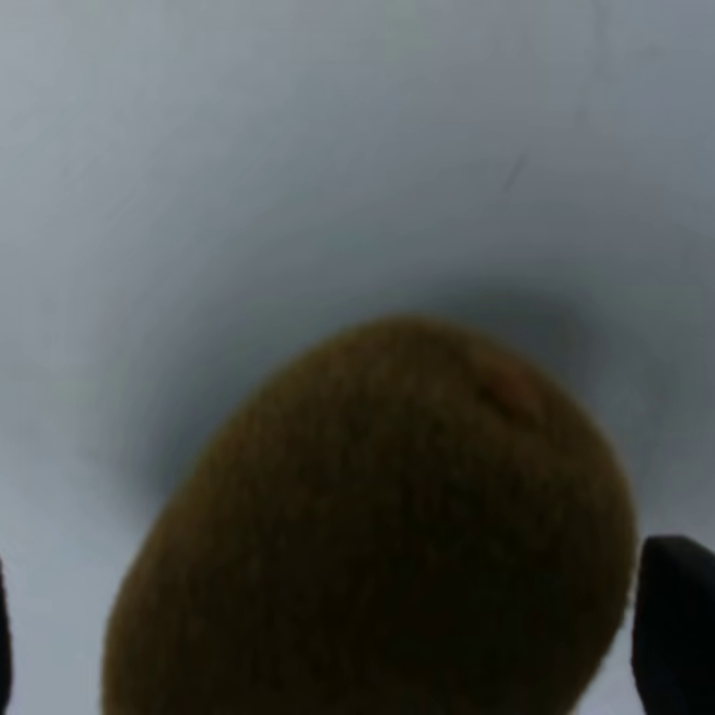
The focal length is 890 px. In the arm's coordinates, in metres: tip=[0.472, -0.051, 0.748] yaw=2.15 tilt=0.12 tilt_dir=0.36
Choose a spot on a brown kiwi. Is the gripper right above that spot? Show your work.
Brown kiwi: pixel (401, 535)
Where the gripper would land: (319, 475)
Error right in the picture ≈ 0.008 m
Error up in the picture ≈ 0.023 m, after correcting for the viewing angle (in raw pixels, the point is below the landing spot)
Picture right, in the arm's axes = (cos(yaw), sin(yaw)) = (cos(2.15), sin(2.15)) = (-0.547, 0.837)
Picture up, in the arm's axes = (-sin(yaw), cos(yaw)) = (-0.837, -0.547)
Move = error right × picture right + error up × picture up = 0.008 × (-0.547, 0.837) + 0.023 × (-0.837, -0.547) = (-0.024, -0.006) m
Goal = tip + move = (0.472, -0.051) + (-0.024, -0.006) = (0.448, -0.057) m
Length of the move = √((-0.024)² + (-0.006)²) = 0.025 m
Lined up (within 0.02 m)? 0.025 ≥ 0.02, so no
